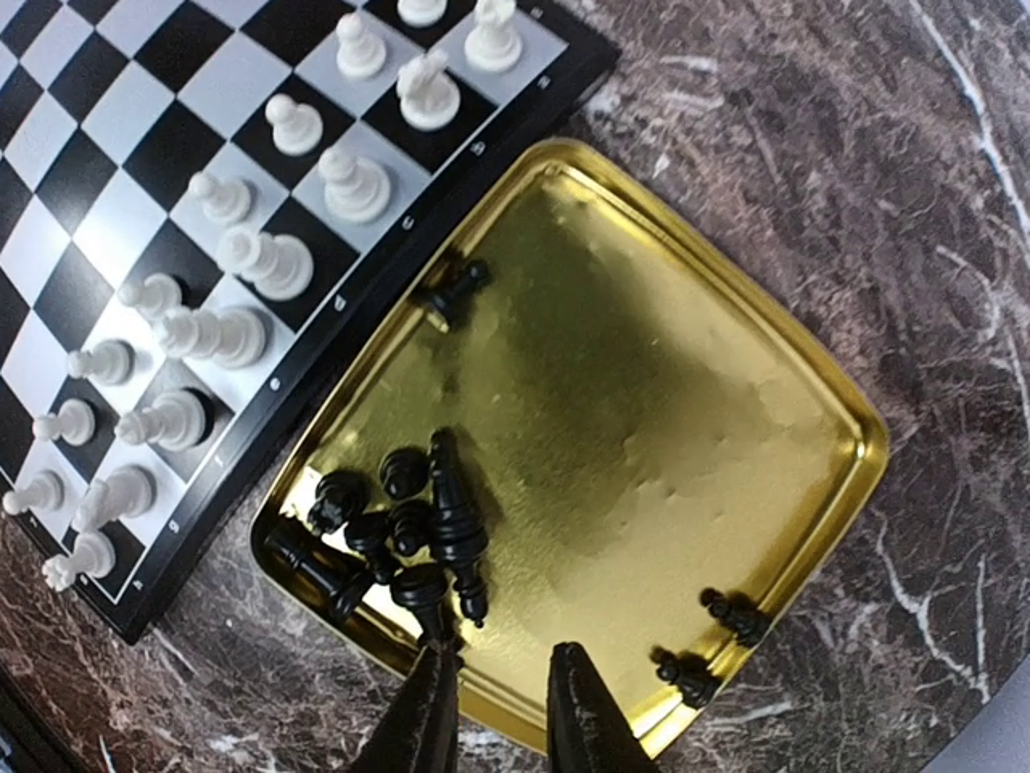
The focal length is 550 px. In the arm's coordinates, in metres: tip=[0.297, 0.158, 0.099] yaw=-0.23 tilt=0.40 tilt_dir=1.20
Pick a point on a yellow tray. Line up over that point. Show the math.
Yellow tray: pixel (667, 443)
Spot straight below the gripper: (488, 545)
Gap right in the picture ~ 0.061 m
Gap up in the picture ~ 0.029 m
Picture right, in the arm's axes = (cos(yaw), sin(yaw)) = (cos(-0.23), sin(-0.23)) = (0.974, -0.228)
Picture up, in the arm's axes = (-sin(yaw), cos(yaw)) = (0.228, 0.974)
Move = gap right * picture right + gap up * picture up = 0.061 * (0.974, -0.228) + 0.029 * (0.228, 0.974) = (0.066, 0.014) m
Target = tip + move = (0.297, 0.158) + (0.066, 0.014) = (0.363, 0.172) m
Distance to move = sqrt(0.066**2 + 0.014**2) = 0.067 m
Lined up before the move (within 0.02 m)? 0.067 >= 0.02, so no
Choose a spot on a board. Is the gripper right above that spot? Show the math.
Board: pixel (131, 95)
Spot straight below the gripper: (488, 545)
Gap right in the picture ~ -0.130 m
Gap up in the picture ~ 0.155 m
Picture right, in the arm's axes = (cos(yaw), sin(yaw)) = (cos(-0.23), sin(-0.23)) = (0.974, -0.228)
Picture up, in the arm's axes = (-sin(yaw), cos(yaw)) = (0.228, 0.974)
Move = gap right * picture right + gap up * picture up = -0.130 * (0.974, -0.228) + 0.155 * (0.228, 0.974) = (-0.091, 0.181) m
Target = tip + move = (0.297, 0.158) + (-0.091, 0.181) = (0.206, 0.339) m
Distance to move = sqrt((-0.091)**2 + 0.181**2) = 0.203 m
Lined up (within 0.02 m)? 0.203 >= 0.02, so no
